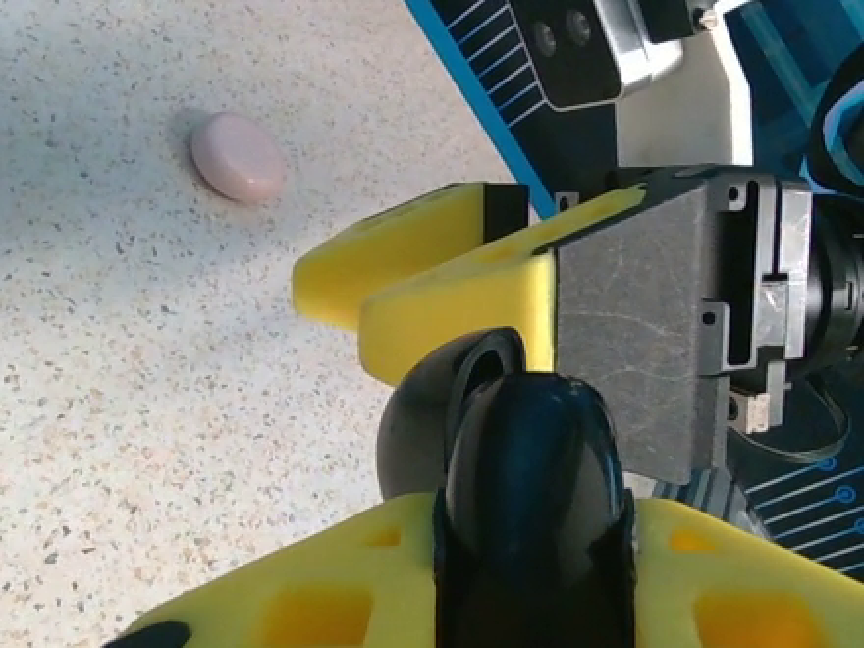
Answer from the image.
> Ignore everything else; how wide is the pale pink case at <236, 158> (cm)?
Close to 4.8 centimetres.
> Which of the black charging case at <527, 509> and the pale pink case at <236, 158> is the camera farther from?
The pale pink case is deeper.
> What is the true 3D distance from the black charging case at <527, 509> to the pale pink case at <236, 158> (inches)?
They're about 13.6 inches apart.
